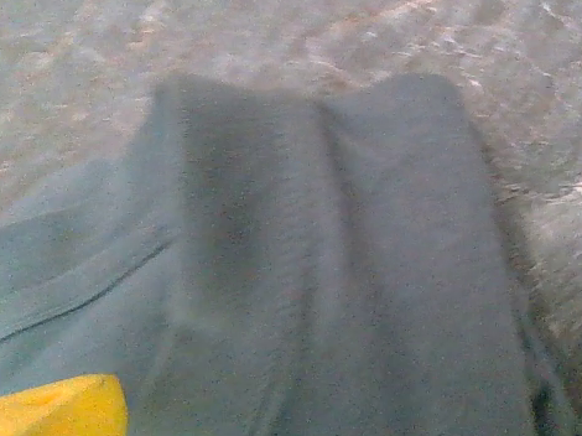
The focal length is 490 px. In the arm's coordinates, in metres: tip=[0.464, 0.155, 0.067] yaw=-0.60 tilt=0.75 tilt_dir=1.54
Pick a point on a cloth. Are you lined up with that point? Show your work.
Cloth: at (336, 318)
Where the gripper would land if lowered straight down: (411, 379)
Error right in the picture ≈ -0.018 m
Error up in the picture ≈ 0.013 m
Picture right, in the arm's axes = (cos(yaw), sin(yaw)) = (cos(-0.60), sin(-0.60)) = (0.825, -0.565)
Picture up, in the arm's axes = (-sin(yaw), cos(yaw)) = (0.565, 0.825)
Move = error right * picture right + error up * picture up = -0.018 * (0.825, -0.565) + 0.013 * (0.565, 0.825) = (-0.008, 0.021) m
Goal = tip + move = (0.464, 0.155) + (-0.008, 0.021) = (0.456, 0.176) m
Length of the move = sqrt((-0.008)^2 + 0.021^2) = 0.022 m
Lined up (within 0.02 m)? 0.022 >= 0.02, so no
